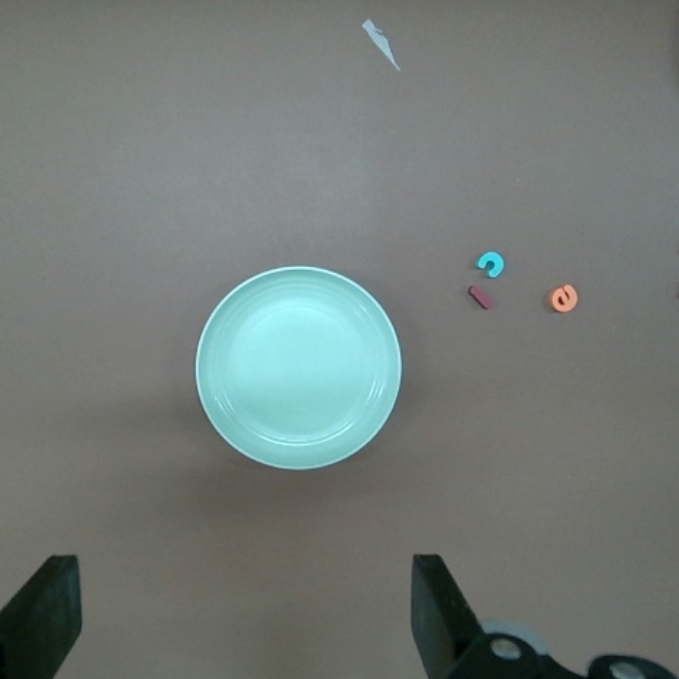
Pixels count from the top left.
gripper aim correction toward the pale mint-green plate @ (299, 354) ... Right by 3 cm, up by 3 cm
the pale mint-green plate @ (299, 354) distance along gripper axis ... 40 cm
